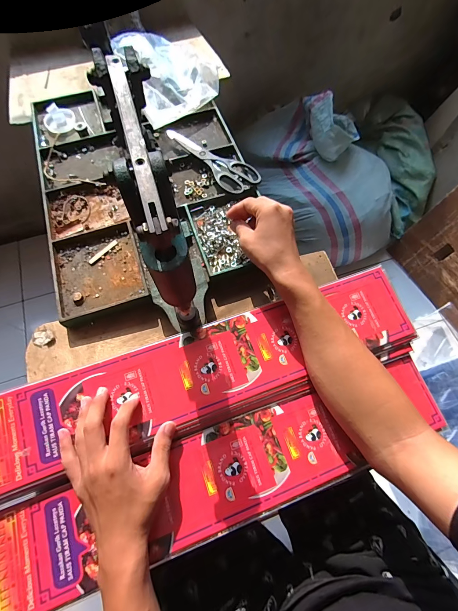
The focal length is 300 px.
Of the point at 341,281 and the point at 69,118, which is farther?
the point at 69,118

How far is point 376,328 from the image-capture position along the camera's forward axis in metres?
0.427

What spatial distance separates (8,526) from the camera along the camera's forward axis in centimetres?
33.6

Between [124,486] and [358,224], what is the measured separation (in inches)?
43.89

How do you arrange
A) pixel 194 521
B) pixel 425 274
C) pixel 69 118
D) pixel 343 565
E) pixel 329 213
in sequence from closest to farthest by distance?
pixel 194 521, pixel 343 565, pixel 69 118, pixel 329 213, pixel 425 274

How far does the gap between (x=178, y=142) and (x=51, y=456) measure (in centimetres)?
53.8

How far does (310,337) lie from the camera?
0.366 metres

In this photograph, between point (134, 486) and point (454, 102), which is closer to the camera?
point (134, 486)

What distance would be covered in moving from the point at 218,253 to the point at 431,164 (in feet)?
4.269

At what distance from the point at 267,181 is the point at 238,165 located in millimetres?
682

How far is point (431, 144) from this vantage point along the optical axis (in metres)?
1.318

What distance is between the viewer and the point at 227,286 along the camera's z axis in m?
0.471

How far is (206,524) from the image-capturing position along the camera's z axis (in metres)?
0.347

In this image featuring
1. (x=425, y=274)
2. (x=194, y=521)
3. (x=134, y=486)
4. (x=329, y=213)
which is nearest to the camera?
(x=134, y=486)

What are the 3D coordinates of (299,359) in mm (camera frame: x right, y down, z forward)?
(95, 73, 404)

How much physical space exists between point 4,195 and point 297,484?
4.745ft

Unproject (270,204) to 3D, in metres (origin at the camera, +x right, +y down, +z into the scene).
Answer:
(0.054, -0.130, 0.383)

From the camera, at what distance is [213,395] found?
15.10 inches

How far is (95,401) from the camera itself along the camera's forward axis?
353mm

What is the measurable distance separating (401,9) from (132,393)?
1.616 metres

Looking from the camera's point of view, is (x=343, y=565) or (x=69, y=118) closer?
(x=343, y=565)

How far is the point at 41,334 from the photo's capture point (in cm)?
44.1

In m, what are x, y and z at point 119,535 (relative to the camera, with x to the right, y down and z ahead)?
(-0.109, 0.230, 0.299)
